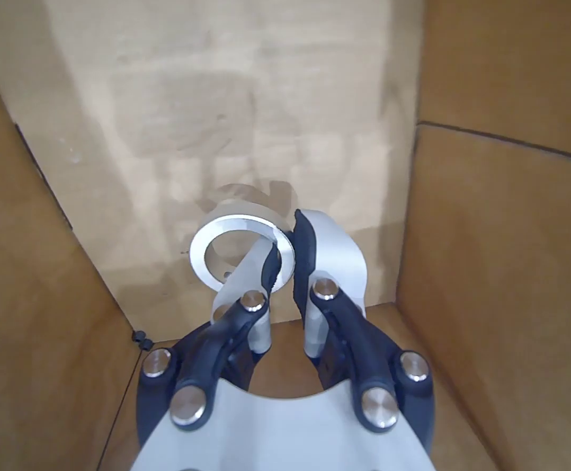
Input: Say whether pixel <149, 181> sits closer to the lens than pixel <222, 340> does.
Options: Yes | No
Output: No
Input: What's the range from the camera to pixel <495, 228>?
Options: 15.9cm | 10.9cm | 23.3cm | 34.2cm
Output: 10.9cm
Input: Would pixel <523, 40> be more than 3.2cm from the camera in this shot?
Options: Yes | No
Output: Yes
